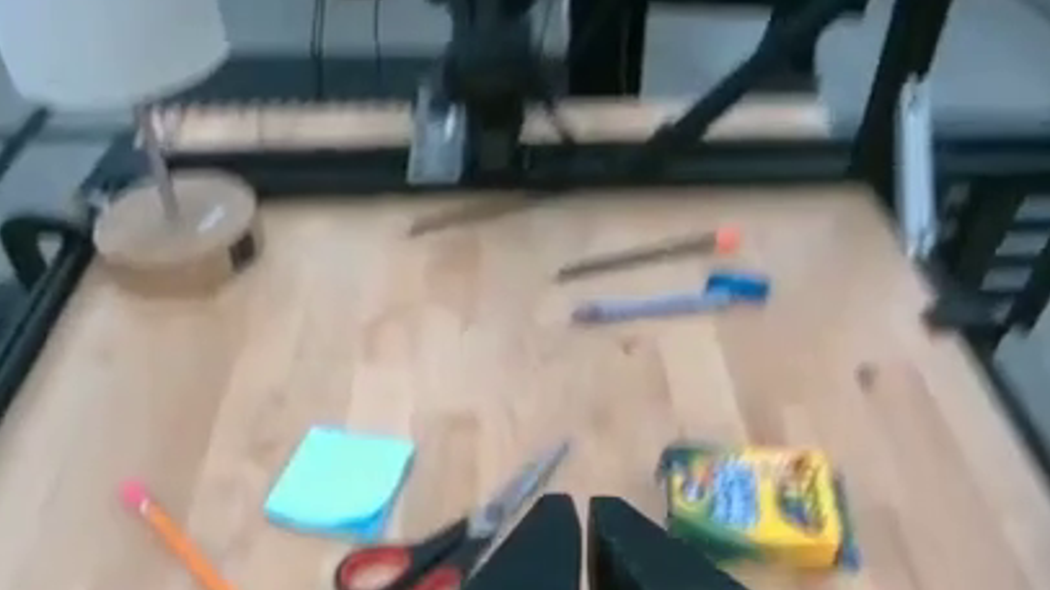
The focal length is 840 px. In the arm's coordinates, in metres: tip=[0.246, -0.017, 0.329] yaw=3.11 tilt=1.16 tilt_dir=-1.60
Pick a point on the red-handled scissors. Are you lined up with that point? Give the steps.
Red-handled scissors: pixel (402, 580)
Going straight down, the gripper lands: below the image
Offset right in the image ≈ -0.077 m
Offset up in the image ≈ 0.213 m
Image right, in the arm's axes = (cos(yaw), sin(yaw)) = (cos(3.11), sin(3.11)) = (-1.000, 0.032)
Image up, in the arm's axes = (-sin(yaw), cos(yaw)) = (-0.032, -1.000)
Move = offset right × image right + offset up × image up = -0.077 × (-1.000, 0.032) + 0.213 × (-0.032, -1.000) = (0.070, -0.215) m
Goal = tip + move = (0.246, -0.017) + (0.070, -0.215) = (0.316, -0.232) m
Length of the move = √(0.070² + (-0.215)²) = 0.226 m
Lined up (within 0.02 m)? 0.226 ≥ 0.02, so no
